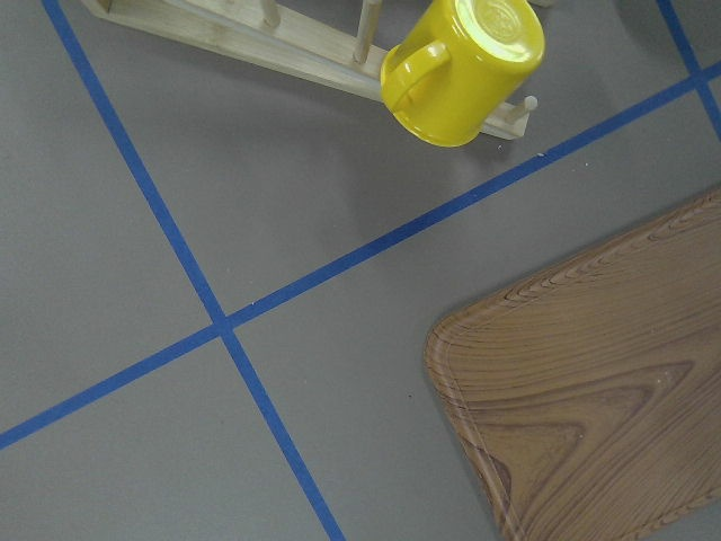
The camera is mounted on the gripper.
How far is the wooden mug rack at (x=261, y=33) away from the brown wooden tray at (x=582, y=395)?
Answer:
32.8 centimetres
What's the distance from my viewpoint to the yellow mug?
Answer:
26.9 centimetres
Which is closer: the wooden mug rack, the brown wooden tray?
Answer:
the wooden mug rack
